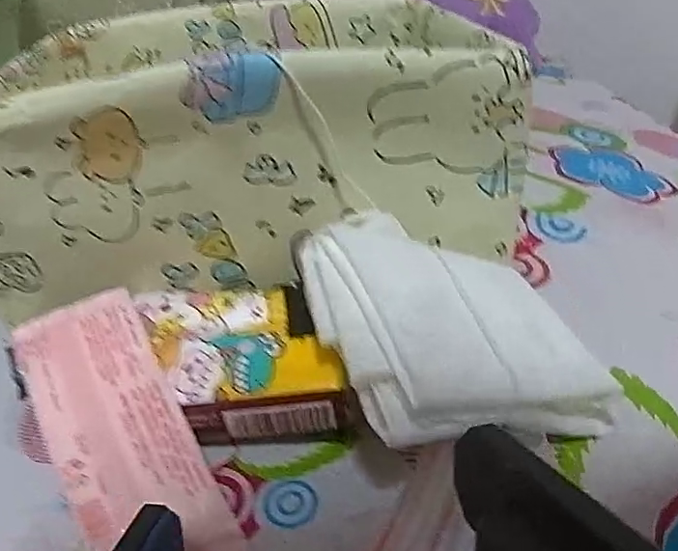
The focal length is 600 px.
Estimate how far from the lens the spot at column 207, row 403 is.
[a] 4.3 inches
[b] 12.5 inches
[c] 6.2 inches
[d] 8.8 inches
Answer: [c]
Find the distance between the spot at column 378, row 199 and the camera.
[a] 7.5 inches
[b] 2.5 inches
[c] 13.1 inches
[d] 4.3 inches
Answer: [a]
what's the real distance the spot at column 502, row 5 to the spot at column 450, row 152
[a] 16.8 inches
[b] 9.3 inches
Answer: [a]
